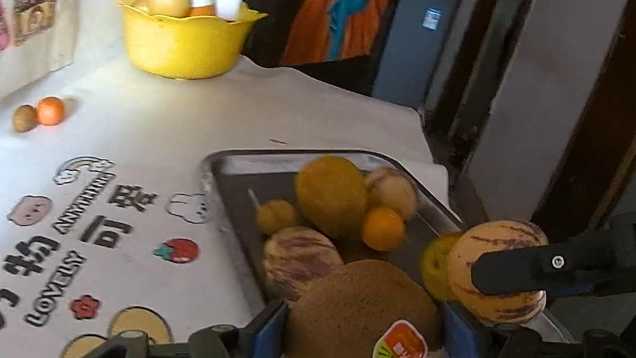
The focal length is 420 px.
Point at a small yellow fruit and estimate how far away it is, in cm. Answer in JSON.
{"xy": [275, 216], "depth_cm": 28.8}
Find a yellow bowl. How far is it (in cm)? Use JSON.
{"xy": [181, 44], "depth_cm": 45.5}
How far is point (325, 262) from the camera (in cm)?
22.7
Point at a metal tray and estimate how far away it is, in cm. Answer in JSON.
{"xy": [232, 179], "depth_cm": 34.7}
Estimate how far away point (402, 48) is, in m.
1.892
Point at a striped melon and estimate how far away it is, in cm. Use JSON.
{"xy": [299, 263], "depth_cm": 22.3}
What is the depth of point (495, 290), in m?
0.169
